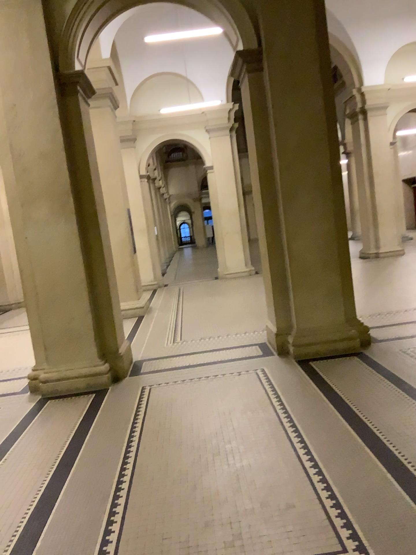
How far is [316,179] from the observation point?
15.6 feet

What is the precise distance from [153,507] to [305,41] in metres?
4.39

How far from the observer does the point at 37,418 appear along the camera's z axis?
161 inches

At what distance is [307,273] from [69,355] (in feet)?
8.65

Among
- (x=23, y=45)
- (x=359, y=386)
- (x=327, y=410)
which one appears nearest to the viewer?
(x=327, y=410)

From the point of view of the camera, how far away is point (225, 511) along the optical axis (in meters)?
2.42

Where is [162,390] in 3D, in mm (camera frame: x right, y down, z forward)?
(-428, 1142, 4422)

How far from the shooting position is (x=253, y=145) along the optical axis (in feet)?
15.7

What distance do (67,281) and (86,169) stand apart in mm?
1194

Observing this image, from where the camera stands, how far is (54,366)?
4.76 meters

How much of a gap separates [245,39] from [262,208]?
5.66 ft

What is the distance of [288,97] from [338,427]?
3226mm

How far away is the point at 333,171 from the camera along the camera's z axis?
4.79m

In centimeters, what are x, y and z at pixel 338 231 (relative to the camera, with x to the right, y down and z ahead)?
(136, -41, 479)

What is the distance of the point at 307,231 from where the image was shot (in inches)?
189

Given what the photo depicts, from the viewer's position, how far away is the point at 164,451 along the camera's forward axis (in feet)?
10.4

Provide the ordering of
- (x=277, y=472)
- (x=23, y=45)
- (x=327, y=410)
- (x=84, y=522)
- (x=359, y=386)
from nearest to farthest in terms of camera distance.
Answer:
(x=84, y=522) → (x=277, y=472) → (x=327, y=410) → (x=359, y=386) → (x=23, y=45)

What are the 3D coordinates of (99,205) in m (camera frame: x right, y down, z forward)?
(-1.16, -0.71, 4.97)

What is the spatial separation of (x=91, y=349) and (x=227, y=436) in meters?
2.07

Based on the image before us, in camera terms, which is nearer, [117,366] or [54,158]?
[54,158]

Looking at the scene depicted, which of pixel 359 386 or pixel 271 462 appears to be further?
pixel 359 386

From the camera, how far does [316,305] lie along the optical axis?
487cm

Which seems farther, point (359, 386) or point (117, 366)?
point (117, 366)
